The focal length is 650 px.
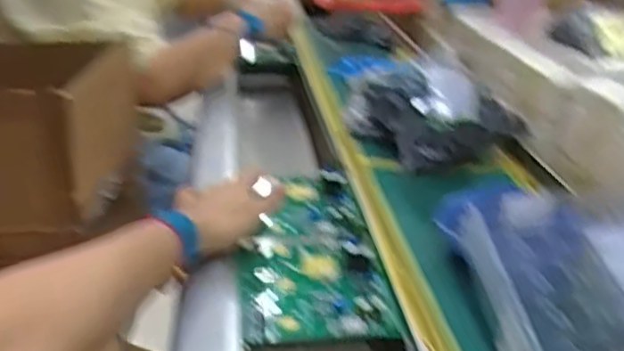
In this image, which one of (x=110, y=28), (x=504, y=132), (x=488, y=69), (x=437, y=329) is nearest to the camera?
(x=437, y=329)

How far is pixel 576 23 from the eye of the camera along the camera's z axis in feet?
3.35

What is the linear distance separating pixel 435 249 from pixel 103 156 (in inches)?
14.26

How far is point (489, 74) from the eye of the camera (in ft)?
3.74

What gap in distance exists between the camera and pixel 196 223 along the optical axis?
543mm

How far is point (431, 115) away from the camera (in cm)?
74.8

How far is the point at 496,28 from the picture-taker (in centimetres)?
122.9

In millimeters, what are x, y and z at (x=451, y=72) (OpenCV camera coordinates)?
(167, -123, 776)

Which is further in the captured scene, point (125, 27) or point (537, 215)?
point (125, 27)

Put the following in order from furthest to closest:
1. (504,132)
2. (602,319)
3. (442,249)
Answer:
(504,132) > (442,249) > (602,319)

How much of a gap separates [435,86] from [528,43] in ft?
1.68

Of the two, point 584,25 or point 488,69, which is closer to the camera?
point 584,25

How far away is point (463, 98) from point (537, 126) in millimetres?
243

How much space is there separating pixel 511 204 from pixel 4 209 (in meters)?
0.48

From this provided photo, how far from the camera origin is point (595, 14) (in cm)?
103.5

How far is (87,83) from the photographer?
2.060 feet

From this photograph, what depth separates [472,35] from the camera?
1.17 m

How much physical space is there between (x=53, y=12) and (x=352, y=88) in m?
0.56

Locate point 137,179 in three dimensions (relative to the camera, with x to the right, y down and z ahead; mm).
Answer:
(-237, 5, 883)

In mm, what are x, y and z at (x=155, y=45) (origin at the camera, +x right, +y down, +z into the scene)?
(-228, -189, 943)

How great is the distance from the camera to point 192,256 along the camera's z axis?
1.686 feet

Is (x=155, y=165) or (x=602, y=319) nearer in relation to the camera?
(x=602, y=319)

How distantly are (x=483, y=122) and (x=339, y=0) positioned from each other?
94.5cm
